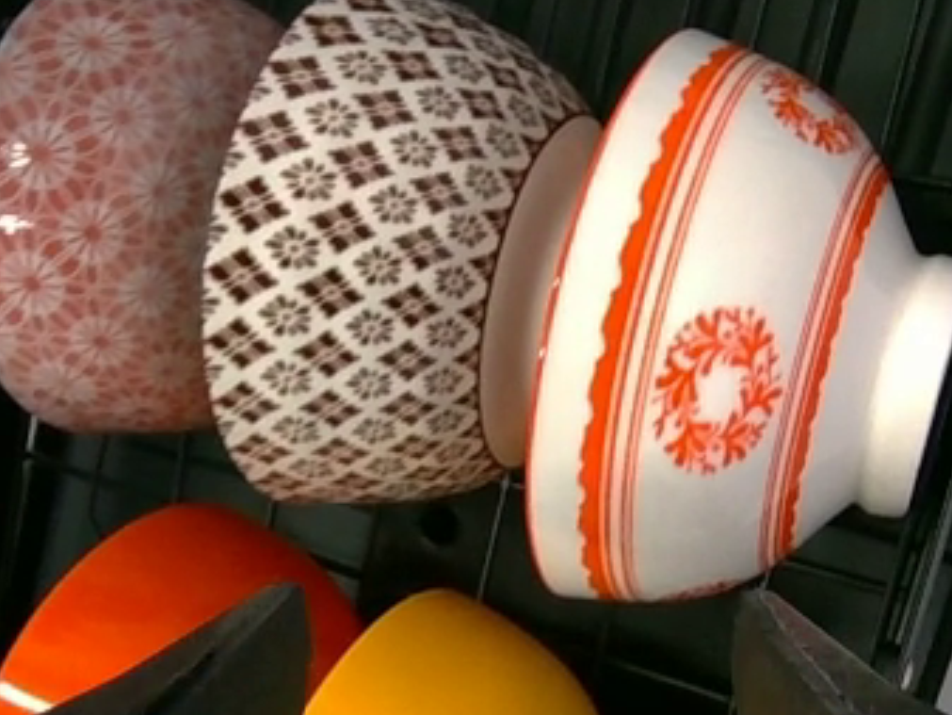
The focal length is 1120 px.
1. Grasp planning: width of the red-on-white bowl near (747, 332)? Reply in plain English.
The physical width of the red-on-white bowl near (747, 332) comes out to 0.069 m.
2. Range to the red-on-white bowl near (747, 332)? Reply in plain English.
Seen from the camera, the red-on-white bowl near (747, 332) lies at a depth of 0.176 m.
